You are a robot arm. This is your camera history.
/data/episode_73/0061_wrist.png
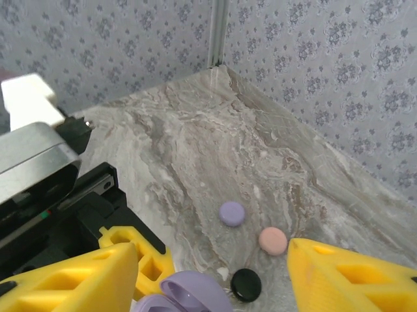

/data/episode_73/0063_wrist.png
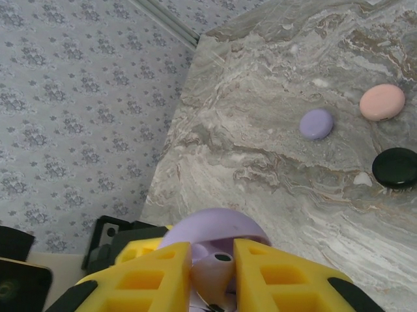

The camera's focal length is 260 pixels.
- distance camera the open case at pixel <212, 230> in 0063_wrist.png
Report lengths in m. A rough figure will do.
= 0.10
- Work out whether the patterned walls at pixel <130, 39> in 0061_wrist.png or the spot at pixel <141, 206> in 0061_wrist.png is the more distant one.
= patterned walls at pixel <130, 39> in 0061_wrist.png
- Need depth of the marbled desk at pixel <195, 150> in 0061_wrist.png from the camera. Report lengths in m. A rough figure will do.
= 0.59
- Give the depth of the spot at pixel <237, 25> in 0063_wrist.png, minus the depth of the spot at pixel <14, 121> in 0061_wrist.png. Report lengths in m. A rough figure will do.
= 0.55
